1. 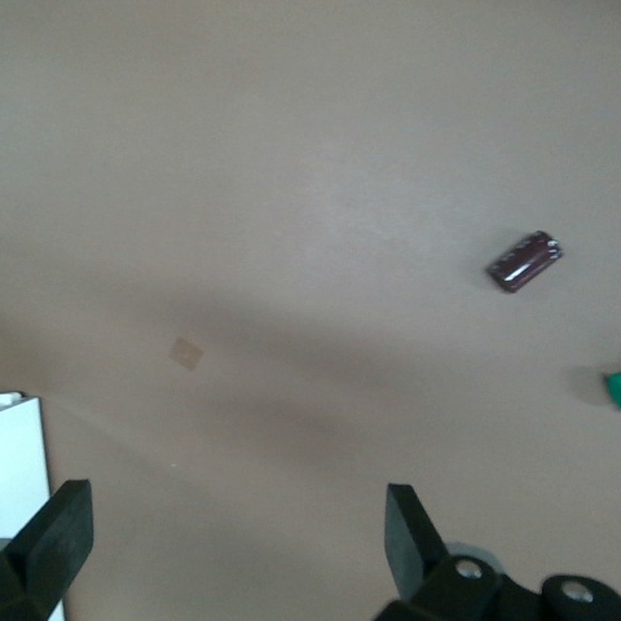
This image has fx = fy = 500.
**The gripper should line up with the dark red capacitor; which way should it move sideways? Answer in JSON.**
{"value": "right"}

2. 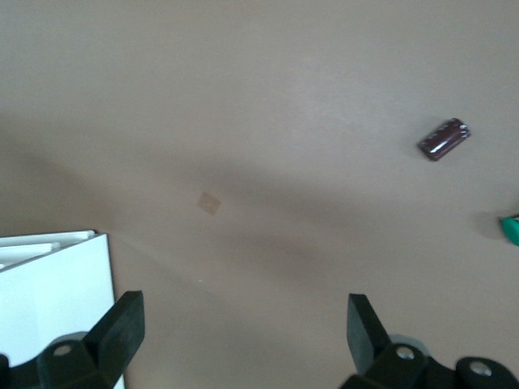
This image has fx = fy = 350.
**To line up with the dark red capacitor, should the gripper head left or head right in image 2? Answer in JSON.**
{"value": "right"}

